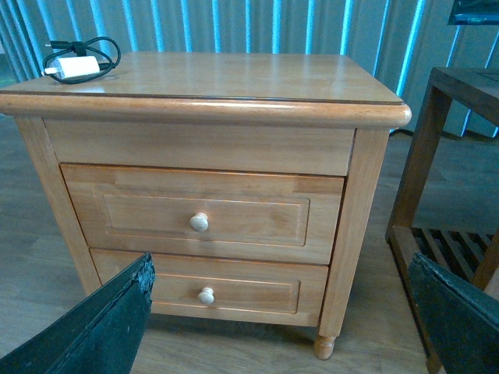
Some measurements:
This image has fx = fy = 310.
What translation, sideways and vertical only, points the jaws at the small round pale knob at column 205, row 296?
0.081 m to the left, 0.330 m down

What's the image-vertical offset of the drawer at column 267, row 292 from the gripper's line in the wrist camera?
0.329 m down

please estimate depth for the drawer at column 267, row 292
~0.508 m

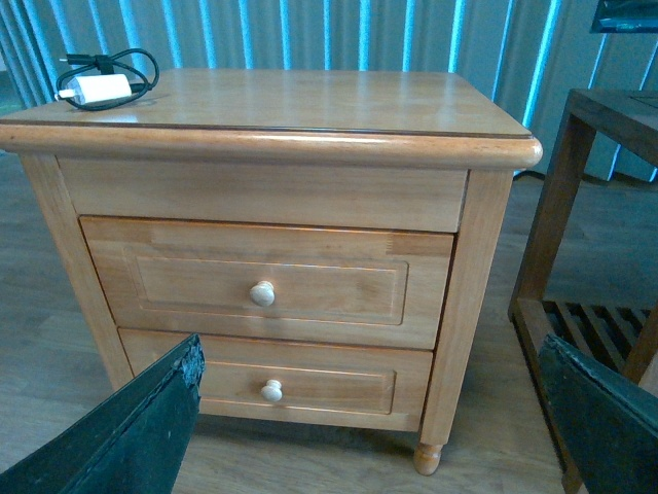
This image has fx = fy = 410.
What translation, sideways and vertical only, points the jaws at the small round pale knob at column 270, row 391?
0.082 m to the left, 0.333 m down

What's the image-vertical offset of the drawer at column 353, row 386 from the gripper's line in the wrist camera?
0.329 m down

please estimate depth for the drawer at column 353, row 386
~0.508 m

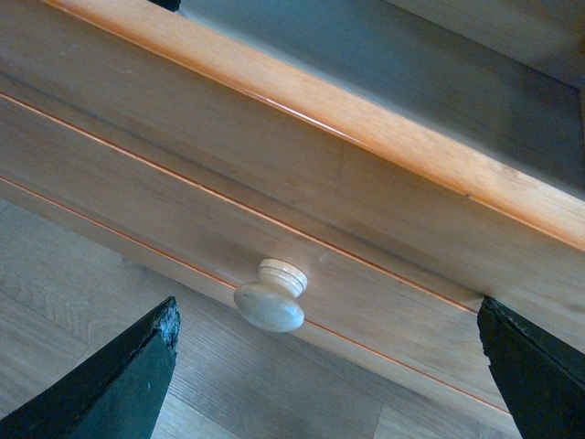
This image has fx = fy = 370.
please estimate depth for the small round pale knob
~0.107 m

